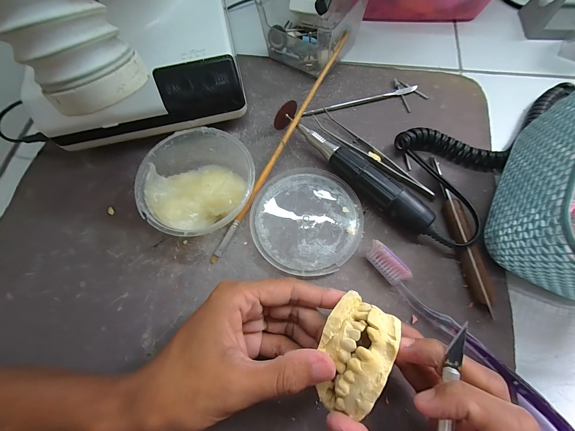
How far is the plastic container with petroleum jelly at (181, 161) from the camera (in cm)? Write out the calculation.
Edge pixels: (134, 181), (254, 181)
True size across the view ≈ 11.5 cm
Apparent size = 254 − 134 = 120 px
Focal length ≈ 250 px
Depth = focal length × true size / apparent size = 250 × 11.5 / 120 = 24.0 cm
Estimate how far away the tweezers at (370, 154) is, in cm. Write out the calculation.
Edge pixels: (325, 114), (435, 198)
True size across the view ≈ 14.3 cm
Apparent size = √((435 − 325)² + (198 − 114)²) = 138 px
Depth = focal length × true size / apparent size = 250 × 14.3 / 138 = 25.9 cm
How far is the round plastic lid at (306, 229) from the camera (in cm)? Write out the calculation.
Edge pixels: (249, 222), (363, 222)
True size across the view ≈ 11.1 cm
Apparent size = 363 − 249 = 114 px
Depth = focal length × true size / apparent size = 250 × 11.1 / 114 = 24.3 cm
